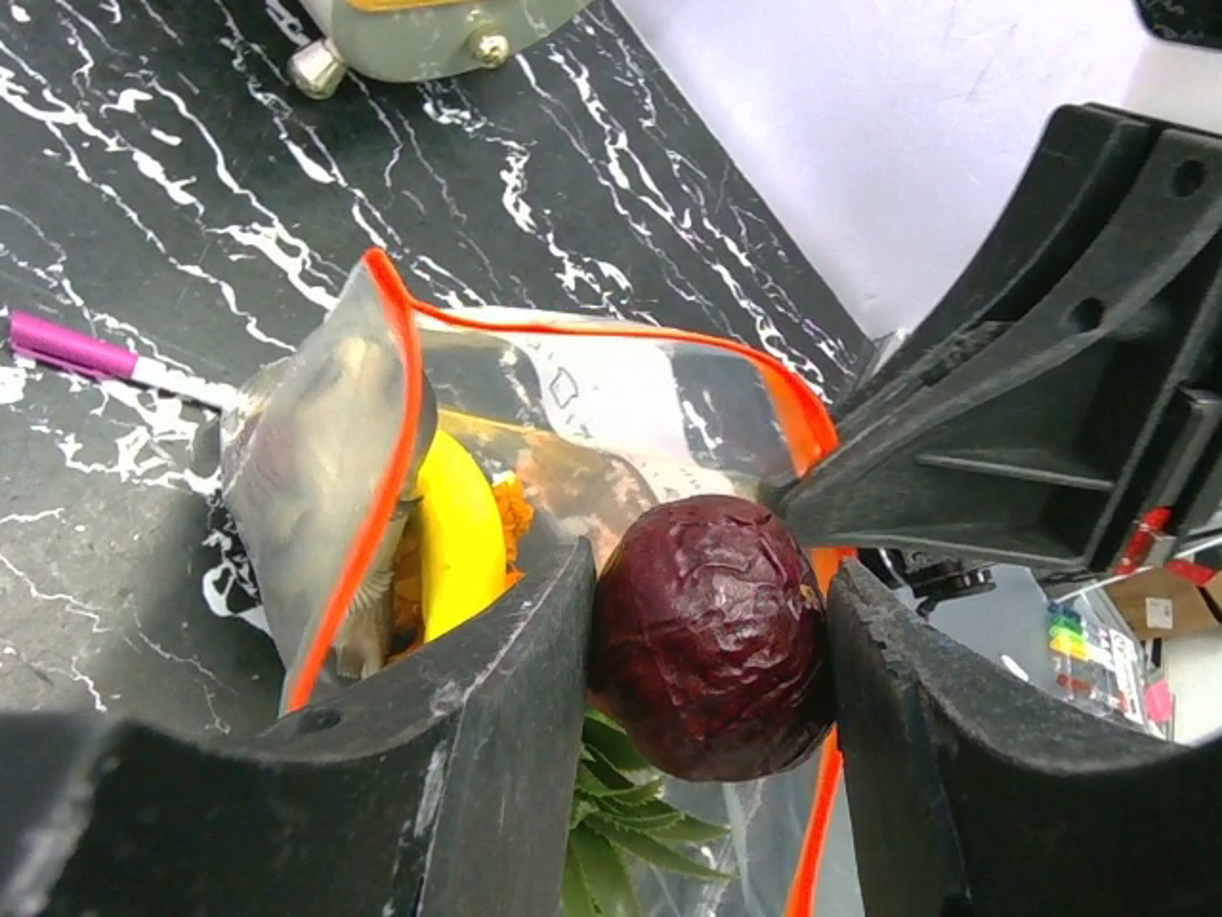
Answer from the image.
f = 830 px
- How broad is the wrinkled dark-red fruit at (709, 677)?
A. 0.018 m B. 0.038 m
- B. 0.038 m
- For this image, determine the depth of the wrinkled dark-red fruit at (709, 677).
A. 0.124 m B. 0.313 m C. 0.197 m D. 0.078 m
- A. 0.124 m
- Tell me the distance between the camera and the purple-capped pen at (46, 342).
A. 0.311 m B. 0.563 m
- A. 0.311 m
